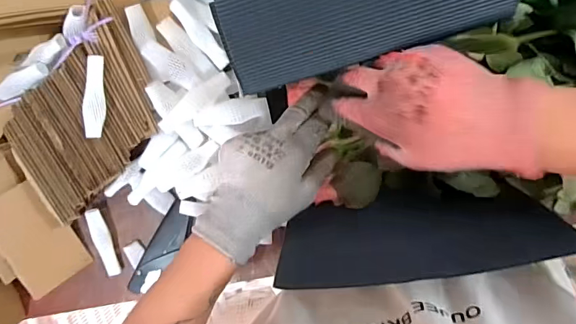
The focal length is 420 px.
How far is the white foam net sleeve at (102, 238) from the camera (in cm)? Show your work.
Edges: (90, 209), (116, 275)
Physical size: about 9.4 cm
Apparent size = sqrt((116 - 90)^2 + (275 - 209)^2) = 71 px
Distance = focal length * physical size / apparent size = 420 * 9.4 / 71 = 55.6 cm
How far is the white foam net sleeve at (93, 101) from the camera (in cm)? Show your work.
Edges: (94, 54), (93, 138)
Physical size: about 9.4 cm
Apparent size = sqrt((94 - 93)^2 + (138 - 54)^2) = 84 px
Distance = focal length * physical size / apparent size = 420 * 9.4 / 84 = 47.0 cm
